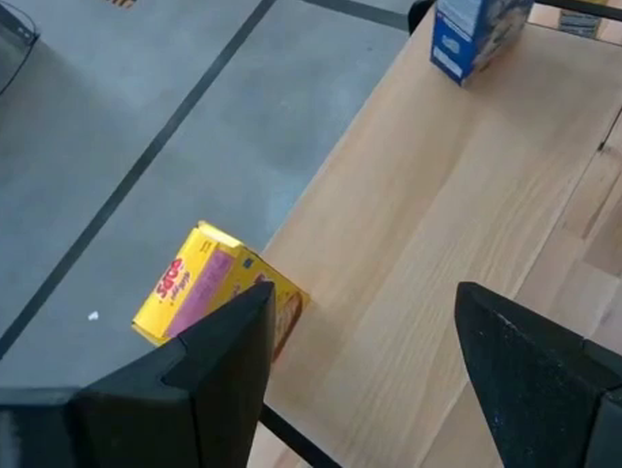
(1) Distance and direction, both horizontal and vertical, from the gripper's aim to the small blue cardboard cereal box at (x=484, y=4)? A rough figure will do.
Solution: right: 0.10 m, then up: 0.10 m
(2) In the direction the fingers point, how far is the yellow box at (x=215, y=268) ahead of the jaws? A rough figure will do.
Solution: roughly 0.13 m
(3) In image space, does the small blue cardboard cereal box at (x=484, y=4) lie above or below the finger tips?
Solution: above
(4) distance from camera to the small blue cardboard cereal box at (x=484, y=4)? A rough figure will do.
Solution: roughly 0.31 m
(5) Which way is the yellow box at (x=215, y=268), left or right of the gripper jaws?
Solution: left
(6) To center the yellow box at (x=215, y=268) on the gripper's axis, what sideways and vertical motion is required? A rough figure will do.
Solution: left: 0.08 m, then down: 0.05 m
